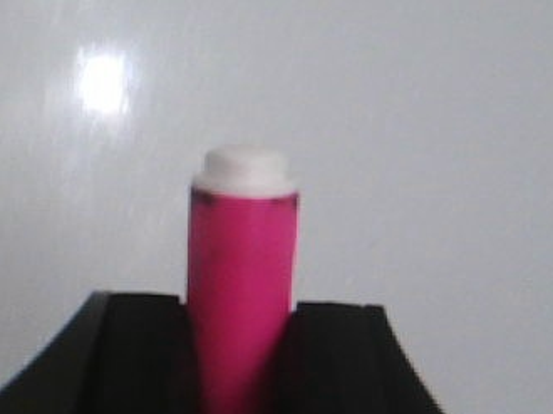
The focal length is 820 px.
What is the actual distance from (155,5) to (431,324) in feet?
0.496

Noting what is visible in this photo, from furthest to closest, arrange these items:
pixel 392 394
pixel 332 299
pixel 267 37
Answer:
pixel 267 37
pixel 332 299
pixel 392 394

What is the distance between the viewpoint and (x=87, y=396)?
0.091m

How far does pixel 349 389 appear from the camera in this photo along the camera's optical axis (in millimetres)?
94

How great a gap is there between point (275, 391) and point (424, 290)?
166 mm

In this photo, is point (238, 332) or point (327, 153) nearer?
point (238, 332)

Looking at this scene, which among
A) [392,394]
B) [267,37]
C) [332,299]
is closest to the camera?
[392,394]

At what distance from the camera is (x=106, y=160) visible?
0.284m

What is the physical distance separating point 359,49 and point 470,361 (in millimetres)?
115

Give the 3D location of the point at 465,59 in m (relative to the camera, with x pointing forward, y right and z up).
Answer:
(0.297, 0.068, 0.053)

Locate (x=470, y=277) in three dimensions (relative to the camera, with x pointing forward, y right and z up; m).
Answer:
(0.272, 0.063, -0.023)

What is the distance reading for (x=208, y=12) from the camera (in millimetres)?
302

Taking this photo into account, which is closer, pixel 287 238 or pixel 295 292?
pixel 287 238

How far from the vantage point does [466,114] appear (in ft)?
0.953

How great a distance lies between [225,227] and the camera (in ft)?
0.344

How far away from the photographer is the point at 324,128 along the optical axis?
289 mm

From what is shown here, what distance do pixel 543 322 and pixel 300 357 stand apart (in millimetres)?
187

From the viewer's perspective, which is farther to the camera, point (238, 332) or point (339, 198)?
point (339, 198)

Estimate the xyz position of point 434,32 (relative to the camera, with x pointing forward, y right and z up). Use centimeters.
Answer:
(30.1, 5.8, 6.4)

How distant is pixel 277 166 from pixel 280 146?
0.594ft

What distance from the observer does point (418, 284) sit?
0.272 meters

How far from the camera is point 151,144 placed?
0.286 meters

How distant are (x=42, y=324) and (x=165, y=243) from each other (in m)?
0.047
